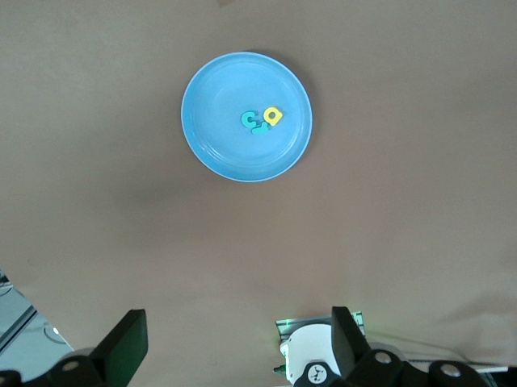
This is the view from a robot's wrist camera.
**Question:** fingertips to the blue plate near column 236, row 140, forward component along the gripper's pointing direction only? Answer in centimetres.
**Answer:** 34.9

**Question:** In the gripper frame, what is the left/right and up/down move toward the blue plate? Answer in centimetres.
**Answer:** 3.0 to the left / 12.2 up

